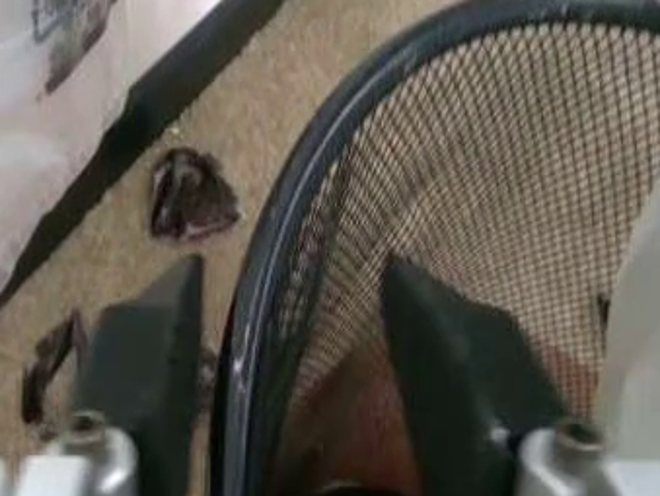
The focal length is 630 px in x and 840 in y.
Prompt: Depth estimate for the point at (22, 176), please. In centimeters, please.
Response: 19.3

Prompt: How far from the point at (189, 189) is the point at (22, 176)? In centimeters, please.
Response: 25.7

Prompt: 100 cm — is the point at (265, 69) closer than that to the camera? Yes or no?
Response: yes

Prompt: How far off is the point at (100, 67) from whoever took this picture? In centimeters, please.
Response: 21.2

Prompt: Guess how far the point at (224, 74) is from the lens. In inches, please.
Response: 19.9

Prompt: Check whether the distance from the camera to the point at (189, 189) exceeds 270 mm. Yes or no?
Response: yes

